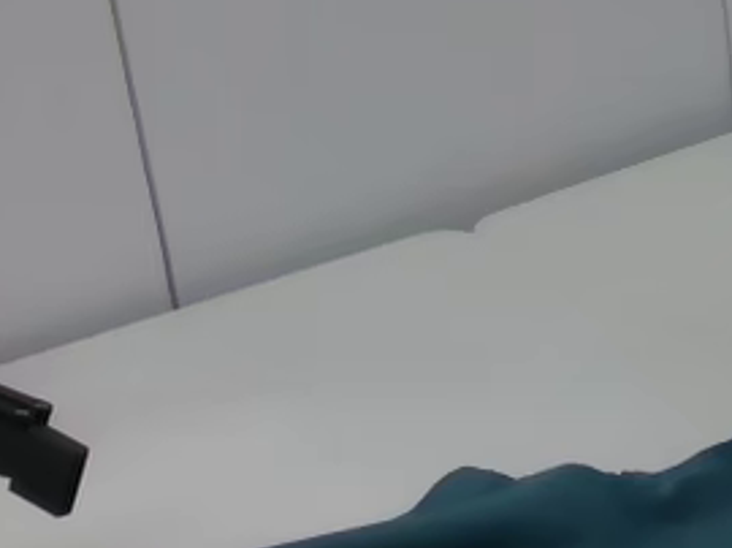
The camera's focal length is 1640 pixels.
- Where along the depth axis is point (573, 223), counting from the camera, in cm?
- The camera is separated from point (573, 223) by 91.6 cm.
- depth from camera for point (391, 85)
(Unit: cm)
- Relative to the camera, point (391, 85) sits at a depth of 90.7 cm.
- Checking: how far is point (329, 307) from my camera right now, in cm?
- Point (329, 307) lies at roughly 85.5 cm from the camera.
